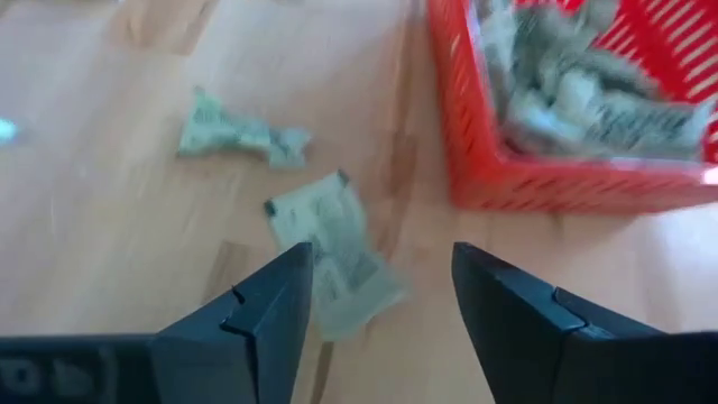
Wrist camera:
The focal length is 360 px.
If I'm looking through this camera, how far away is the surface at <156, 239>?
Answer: ~13.0 cm
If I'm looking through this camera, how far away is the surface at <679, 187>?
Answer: ~10.8 cm
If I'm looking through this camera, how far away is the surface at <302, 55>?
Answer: ~17.4 cm
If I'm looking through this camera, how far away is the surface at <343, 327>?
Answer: ~11.9 cm
